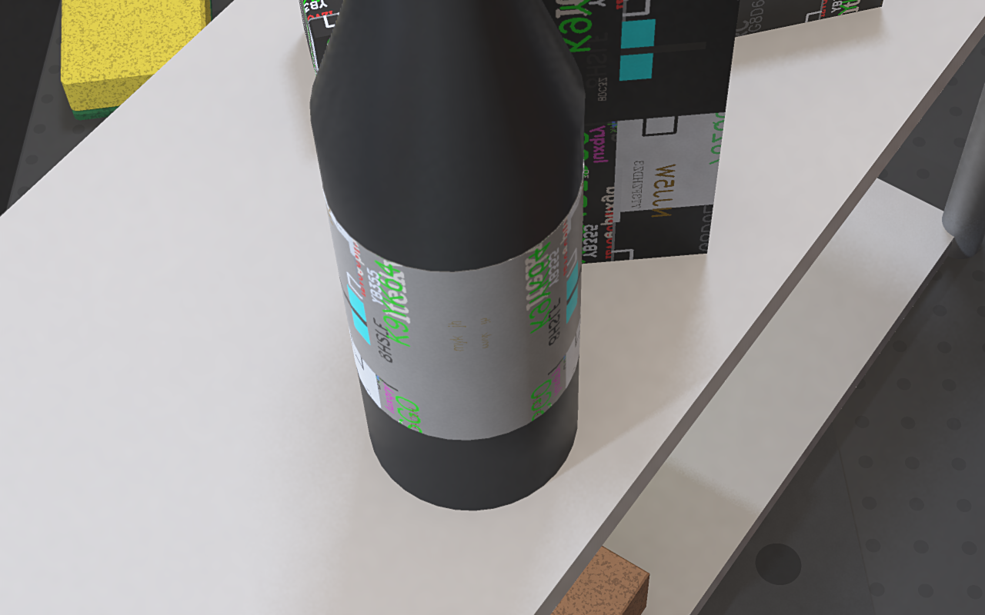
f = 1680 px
Q1. How far away from the viewer does pixel column 478, row 212 sit? Spell it out.
A1. Fourteen inches

Q2. How far from the camera would you say pixel column 873, row 312 is? Spell it out.
A2. Twenty-eight inches

Q3. What's the range from the camera to pixel column 52, row 6? Spell it out.
A3. Seventy-five inches

